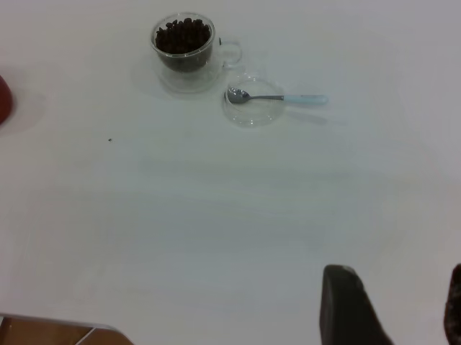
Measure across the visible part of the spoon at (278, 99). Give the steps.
Physical size ≈ 13.5 cm
Edge pixels: (226, 95), (325, 103)
Size in the image = √((325 − 226)² + (103 − 95)²) = 99 px
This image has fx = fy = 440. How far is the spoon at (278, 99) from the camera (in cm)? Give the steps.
Distance = focal length × physical size ÷ size in the image = 440 × 13.5 ÷ 99 = 60.0 cm
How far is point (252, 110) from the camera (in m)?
0.596
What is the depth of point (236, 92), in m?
0.612
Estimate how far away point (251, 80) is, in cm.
62.3
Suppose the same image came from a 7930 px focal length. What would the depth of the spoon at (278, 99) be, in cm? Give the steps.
Distance = focal length × physical size ÷ size in the image = 7930 × 13.5 ÷ 99 = 1081.4 cm
